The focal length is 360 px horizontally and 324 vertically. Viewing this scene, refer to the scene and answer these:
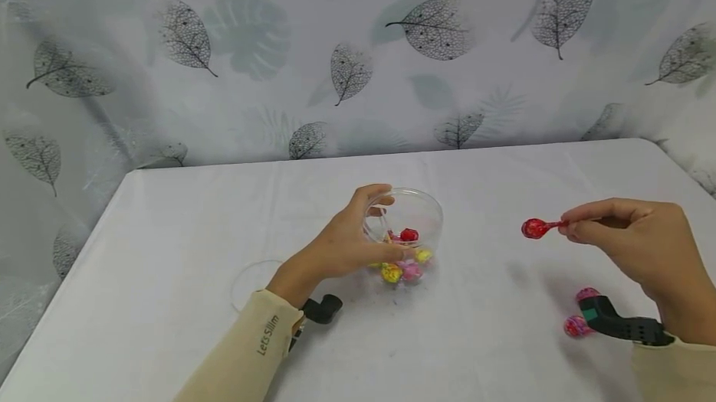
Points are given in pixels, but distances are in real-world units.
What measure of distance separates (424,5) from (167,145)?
1.707 ft

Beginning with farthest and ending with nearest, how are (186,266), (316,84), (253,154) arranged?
(253,154), (316,84), (186,266)

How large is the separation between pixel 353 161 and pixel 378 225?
0.772ft

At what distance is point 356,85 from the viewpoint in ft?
2.08

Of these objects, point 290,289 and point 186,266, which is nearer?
point 290,289

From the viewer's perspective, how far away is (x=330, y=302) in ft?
1.44

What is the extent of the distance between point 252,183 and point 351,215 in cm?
30.8

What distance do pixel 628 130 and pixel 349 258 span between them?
686 mm

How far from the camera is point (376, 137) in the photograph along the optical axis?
2.390ft

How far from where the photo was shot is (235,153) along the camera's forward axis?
724 mm

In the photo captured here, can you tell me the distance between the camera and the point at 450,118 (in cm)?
70.0

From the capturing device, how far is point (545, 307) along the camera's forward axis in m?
0.46

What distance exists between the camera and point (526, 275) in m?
0.50

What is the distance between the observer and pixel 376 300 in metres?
0.48

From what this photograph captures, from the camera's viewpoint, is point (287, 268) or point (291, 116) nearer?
point (287, 268)

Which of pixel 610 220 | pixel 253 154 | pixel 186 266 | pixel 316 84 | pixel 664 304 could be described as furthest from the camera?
pixel 253 154

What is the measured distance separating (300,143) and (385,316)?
1.378ft

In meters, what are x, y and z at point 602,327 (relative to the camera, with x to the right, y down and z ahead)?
(0.230, 0.132, 0.346)

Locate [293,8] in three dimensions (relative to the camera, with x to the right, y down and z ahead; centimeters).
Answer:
(-9.8, -32.2, 54.8)

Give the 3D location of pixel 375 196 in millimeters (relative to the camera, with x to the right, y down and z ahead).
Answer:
(21, -6, 458)

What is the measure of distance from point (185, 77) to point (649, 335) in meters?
0.72

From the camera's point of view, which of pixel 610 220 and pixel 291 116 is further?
pixel 291 116

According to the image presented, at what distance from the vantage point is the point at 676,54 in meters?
0.62
